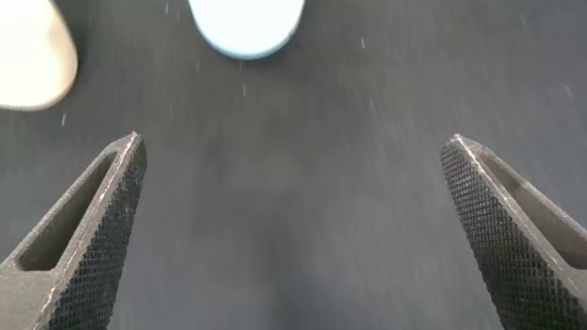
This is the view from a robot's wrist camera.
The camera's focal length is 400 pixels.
What is the depth value of the point at (x=92, y=112) (centimeters)?
Approx. 23.1 cm
Of the point at (x=360, y=32) and the point at (x=512, y=195), is the latter farther from the camera?
No
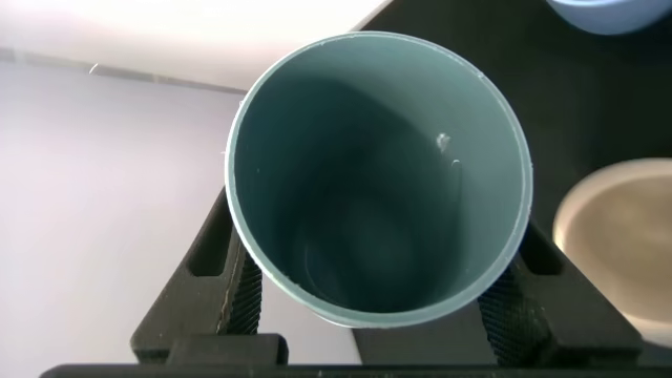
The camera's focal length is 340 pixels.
What is the depth value of the point at (x=537, y=133) (centimeters)?
Approx. 27.7 cm
Of the point at (x=76, y=293) and the point at (x=208, y=356), is the latter farther from the camera?
No
